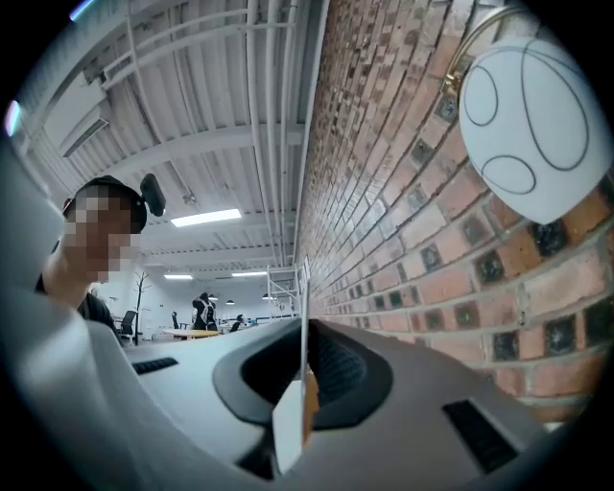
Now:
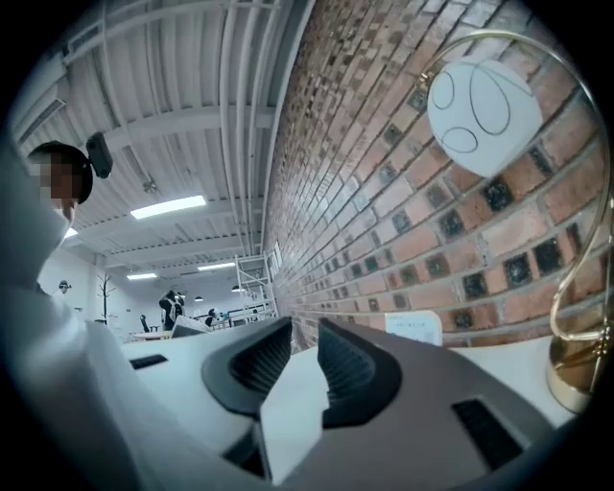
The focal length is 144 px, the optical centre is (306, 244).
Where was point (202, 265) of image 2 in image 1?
[237, 271]
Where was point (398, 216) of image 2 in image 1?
[428, 250]
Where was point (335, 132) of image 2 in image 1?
[360, 150]
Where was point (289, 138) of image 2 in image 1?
[317, 155]
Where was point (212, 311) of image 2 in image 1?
[240, 316]
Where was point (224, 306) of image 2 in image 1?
[253, 312]
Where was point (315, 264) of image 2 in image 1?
[339, 286]
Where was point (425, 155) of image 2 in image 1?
[460, 178]
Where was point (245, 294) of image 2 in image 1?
[273, 303]
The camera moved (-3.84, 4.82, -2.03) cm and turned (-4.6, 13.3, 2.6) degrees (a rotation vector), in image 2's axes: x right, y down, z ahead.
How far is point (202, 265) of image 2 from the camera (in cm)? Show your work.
In image 1: (237, 271)
Lens distortion: too large to triangulate
Depth ≈ 392.7 cm
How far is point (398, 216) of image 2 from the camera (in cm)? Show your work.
In image 1: (428, 250)
Lens distortion: too large to triangulate
Depth ≈ 31.0 cm
